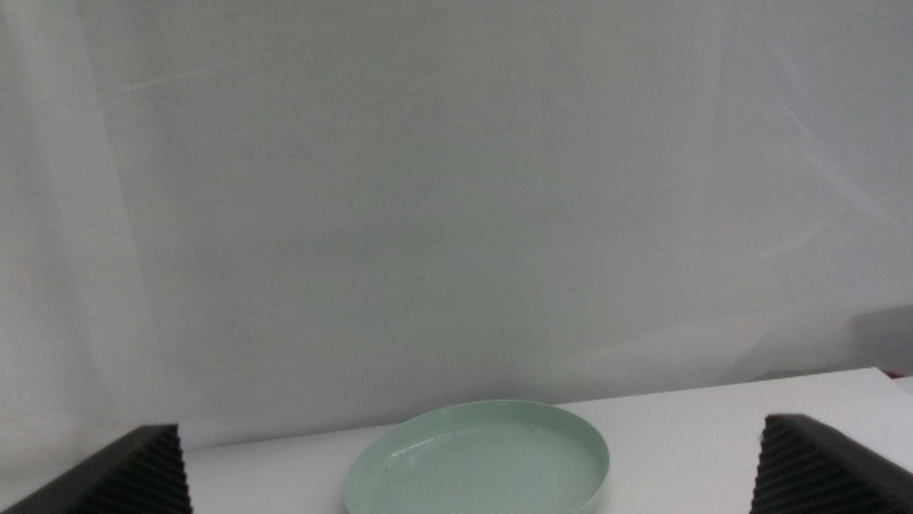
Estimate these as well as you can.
In this image, is the green bowl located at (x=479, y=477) less than 0.26 m from the tips of the fingers? Answer yes or no.
no
